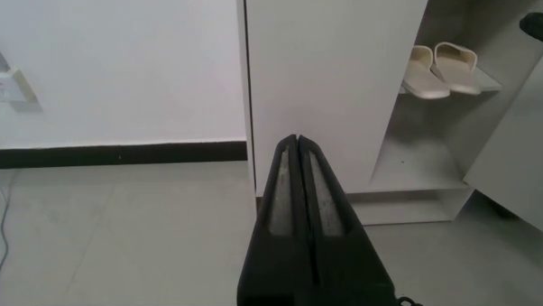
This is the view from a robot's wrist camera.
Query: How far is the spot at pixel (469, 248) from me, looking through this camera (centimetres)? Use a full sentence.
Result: From the lens, the spot at pixel (469, 248) is about 70.9 cm away.
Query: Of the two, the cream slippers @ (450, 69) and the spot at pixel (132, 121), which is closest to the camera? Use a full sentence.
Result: When the cream slippers @ (450, 69) and the spot at pixel (132, 121) are compared by distance to the camera, the closer is the cream slippers @ (450, 69).
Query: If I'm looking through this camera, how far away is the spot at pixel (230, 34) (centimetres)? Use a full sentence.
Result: The distance from the camera to the spot at pixel (230, 34) is 67.5 cm.
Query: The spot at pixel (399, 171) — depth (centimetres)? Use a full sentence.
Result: The distance from the camera to the spot at pixel (399, 171) comes out to 69.4 cm.
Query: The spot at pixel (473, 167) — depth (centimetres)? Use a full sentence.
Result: The depth of the spot at pixel (473, 167) is 63.2 cm.
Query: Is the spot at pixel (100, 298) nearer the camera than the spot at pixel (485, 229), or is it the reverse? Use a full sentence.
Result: From the camera's viewpoint, the closer of the spot at pixel (100, 298) and the spot at pixel (485, 229) is the spot at pixel (100, 298).
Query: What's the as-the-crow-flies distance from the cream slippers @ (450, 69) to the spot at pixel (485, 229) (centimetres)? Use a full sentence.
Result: A straight line from the cream slippers @ (450, 69) to the spot at pixel (485, 229) would be 44.1 cm long.
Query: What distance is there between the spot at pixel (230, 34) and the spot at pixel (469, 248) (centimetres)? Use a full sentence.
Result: The straight-line distance between the spot at pixel (230, 34) and the spot at pixel (469, 248) is 75.9 cm.
